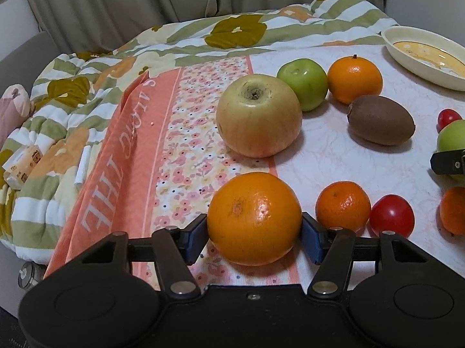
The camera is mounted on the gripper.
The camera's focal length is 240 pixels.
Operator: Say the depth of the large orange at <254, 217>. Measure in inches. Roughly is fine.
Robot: 5 inches, roughly.
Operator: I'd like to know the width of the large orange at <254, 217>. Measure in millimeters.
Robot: Something like 54 millimeters.
